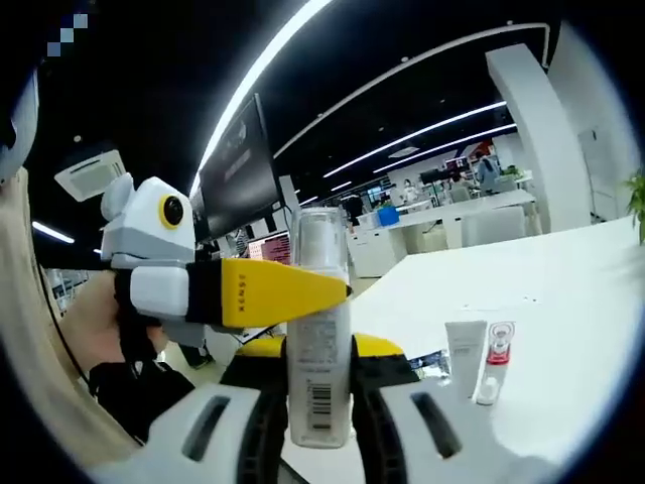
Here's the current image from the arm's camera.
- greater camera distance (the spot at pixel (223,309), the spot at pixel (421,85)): the spot at pixel (421,85)
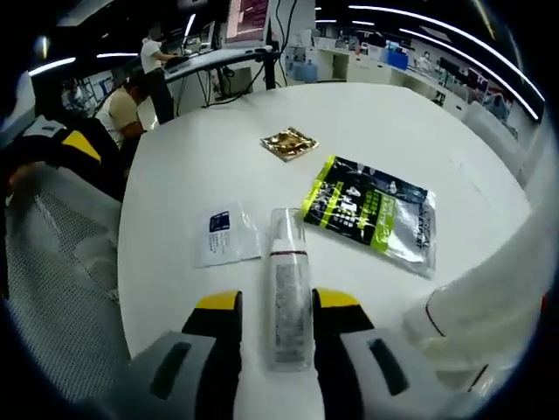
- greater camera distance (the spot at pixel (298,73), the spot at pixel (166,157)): the spot at pixel (298,73)
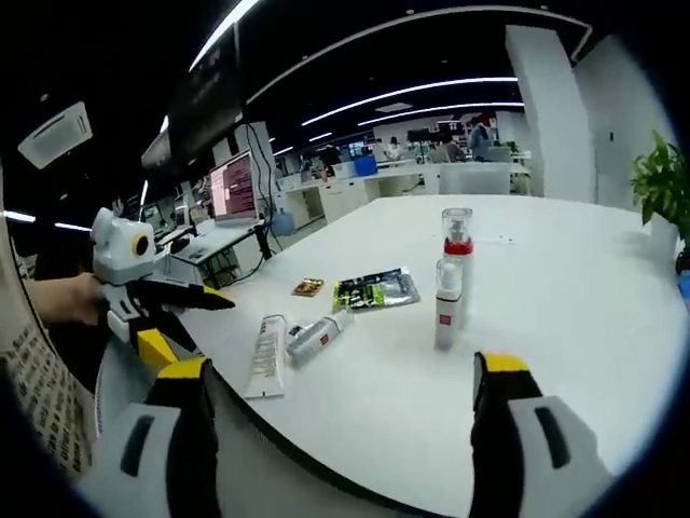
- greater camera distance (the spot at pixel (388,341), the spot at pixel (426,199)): the spot at pixel (426,199)
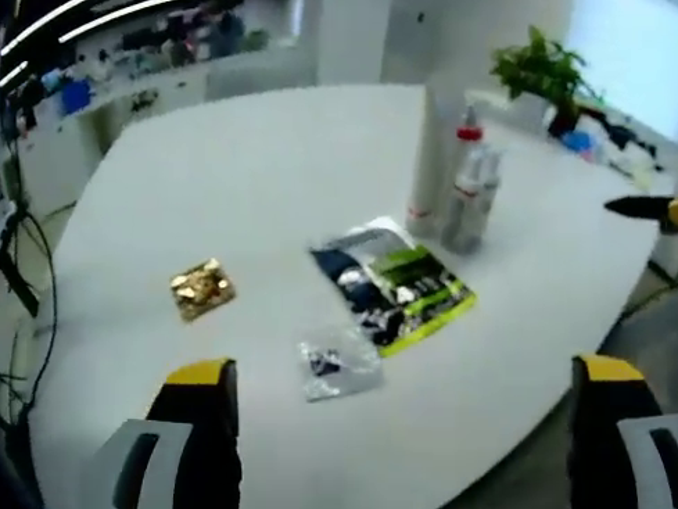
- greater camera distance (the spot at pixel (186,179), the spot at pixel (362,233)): the spot at pixel (186,179)
